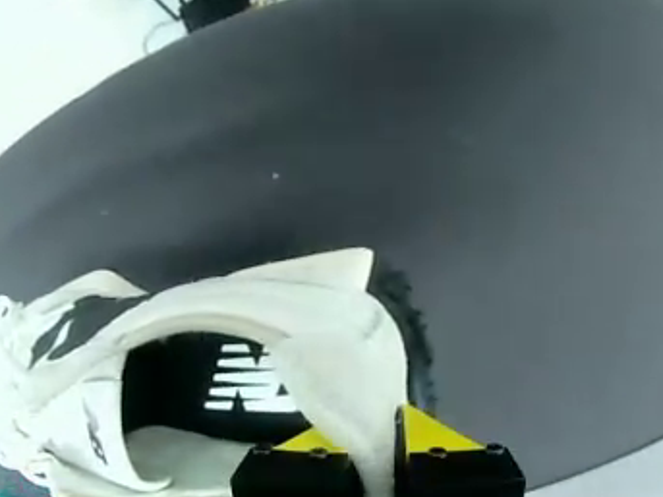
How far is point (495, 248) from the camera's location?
0.234 m

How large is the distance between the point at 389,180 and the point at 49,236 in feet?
0.914

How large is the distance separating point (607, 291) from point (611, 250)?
2.8 cm

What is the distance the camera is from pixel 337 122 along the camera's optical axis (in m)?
0.237

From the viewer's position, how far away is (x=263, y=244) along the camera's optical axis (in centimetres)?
25.6

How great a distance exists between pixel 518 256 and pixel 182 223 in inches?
8.59

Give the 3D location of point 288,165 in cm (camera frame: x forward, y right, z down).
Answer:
(24.5, -2.6, -5.0)

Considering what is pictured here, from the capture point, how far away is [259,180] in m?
0.249

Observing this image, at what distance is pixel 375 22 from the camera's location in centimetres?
22.4

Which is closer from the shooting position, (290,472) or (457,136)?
(290,472)

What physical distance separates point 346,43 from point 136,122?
15.4cm

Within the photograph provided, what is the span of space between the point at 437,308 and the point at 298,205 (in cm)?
10.6

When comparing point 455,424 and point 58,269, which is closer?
point 455,424

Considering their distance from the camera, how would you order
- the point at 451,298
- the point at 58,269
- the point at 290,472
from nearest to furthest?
the point at 290,472
the point at 451,298
the point at 58,269

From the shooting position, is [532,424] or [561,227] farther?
[532,424]

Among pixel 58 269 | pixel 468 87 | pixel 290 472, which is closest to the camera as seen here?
pixel 290 472

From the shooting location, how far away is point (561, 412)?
0.796 feet

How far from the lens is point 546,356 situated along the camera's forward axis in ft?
0.783

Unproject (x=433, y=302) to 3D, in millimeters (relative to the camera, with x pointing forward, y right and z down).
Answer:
(245, 63, 33)

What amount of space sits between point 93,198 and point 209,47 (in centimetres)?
13.9

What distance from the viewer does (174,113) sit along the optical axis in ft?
0.825

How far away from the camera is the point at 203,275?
0.265 metres

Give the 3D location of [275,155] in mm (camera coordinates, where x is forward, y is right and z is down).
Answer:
(246, -35, -57)
